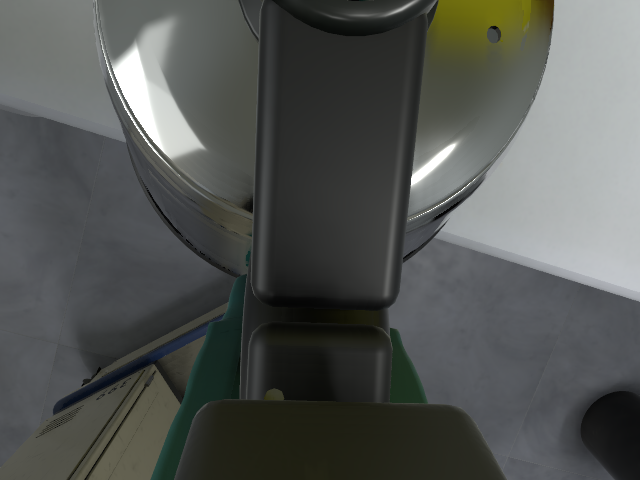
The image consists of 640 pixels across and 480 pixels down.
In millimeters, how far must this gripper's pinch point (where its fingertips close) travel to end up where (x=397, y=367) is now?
64

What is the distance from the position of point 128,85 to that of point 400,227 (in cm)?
5.6

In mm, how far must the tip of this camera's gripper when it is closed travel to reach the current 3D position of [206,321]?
799

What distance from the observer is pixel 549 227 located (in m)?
0.27

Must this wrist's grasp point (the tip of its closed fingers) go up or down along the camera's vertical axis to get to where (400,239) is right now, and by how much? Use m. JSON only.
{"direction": "up", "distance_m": 0.022}

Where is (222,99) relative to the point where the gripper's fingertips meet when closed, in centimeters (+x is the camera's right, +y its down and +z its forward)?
(-1.0, -4.7, -9.0)

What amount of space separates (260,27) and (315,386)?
5.4 centimetres

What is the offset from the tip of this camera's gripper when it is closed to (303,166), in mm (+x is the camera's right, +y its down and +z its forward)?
(5, -32, -105)

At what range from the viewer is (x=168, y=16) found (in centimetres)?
7.6

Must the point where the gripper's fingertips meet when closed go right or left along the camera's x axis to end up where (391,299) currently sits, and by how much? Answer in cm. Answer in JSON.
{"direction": "right", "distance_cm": 1.8}

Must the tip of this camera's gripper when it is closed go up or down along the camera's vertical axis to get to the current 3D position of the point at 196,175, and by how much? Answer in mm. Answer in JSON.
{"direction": "up", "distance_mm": 34}

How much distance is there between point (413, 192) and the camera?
0.276ft

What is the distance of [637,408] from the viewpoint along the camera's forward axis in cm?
108.0

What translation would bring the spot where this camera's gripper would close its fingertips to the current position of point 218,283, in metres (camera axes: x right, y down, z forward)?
(-0.237, 0.083, 0.874)

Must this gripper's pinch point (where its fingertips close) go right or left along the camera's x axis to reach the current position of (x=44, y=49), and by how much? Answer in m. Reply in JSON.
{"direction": "left", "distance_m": 0.141}

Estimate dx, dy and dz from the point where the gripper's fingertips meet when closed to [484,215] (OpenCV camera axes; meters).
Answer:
(0.108, -0.037, 0.098)

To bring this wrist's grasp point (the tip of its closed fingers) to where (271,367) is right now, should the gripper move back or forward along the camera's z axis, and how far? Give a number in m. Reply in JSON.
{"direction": "back", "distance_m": 0.099}

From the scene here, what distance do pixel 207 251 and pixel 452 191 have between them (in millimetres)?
101

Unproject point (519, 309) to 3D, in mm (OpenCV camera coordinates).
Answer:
(508, 177, 1105)

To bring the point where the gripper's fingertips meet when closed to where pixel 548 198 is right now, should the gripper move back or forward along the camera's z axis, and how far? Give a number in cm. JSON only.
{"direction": "forward", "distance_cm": 10.1}
